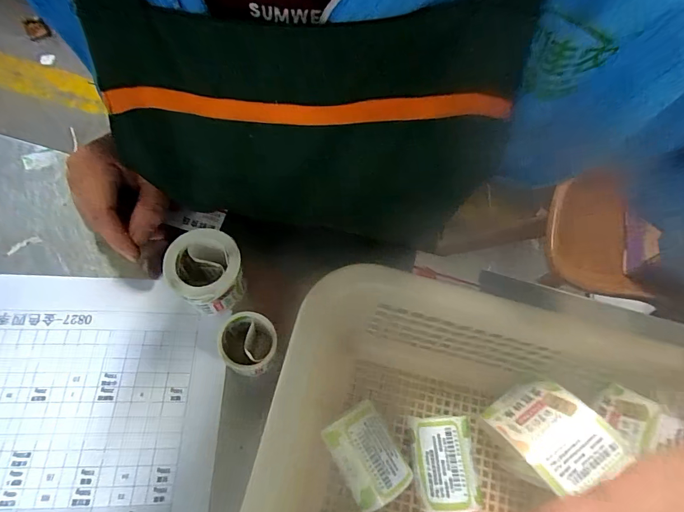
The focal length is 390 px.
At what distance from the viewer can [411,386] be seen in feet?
0.993

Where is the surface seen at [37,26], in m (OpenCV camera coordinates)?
(-1.416, -1.069, 1.797)

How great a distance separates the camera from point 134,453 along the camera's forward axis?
0.259 meters

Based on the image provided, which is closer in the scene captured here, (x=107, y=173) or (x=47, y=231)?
(x=107, y=173)

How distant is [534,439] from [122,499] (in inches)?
10.42

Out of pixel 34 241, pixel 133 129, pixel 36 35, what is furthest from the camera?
pixel 36 35

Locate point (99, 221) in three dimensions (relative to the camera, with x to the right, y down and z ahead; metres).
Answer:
(-0.169, -0.024, 0.269)

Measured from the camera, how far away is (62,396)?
10.64 inches

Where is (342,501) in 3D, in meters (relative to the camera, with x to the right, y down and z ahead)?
(0.000, 0.169, 0.266)

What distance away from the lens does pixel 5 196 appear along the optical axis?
1.069 feet

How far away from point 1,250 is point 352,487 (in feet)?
1.057

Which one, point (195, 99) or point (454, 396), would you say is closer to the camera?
point (195, 99)

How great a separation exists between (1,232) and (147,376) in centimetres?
17.4

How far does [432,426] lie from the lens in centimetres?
25.6

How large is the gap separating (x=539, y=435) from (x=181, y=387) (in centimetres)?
24.5

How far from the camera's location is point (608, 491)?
165 millimetres

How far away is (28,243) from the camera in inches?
12.29

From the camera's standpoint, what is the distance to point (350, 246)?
0.343m

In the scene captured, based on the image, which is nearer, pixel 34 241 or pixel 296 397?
pixel 296 397

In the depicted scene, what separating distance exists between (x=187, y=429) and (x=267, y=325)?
9.6 cm

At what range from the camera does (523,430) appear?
249 millimetres

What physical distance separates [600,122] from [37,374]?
392 millimetres

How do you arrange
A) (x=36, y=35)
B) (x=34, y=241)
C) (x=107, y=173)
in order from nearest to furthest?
1. (x=107, y=173)
2. (x=34, y=241)
3. (x=36, y=35)
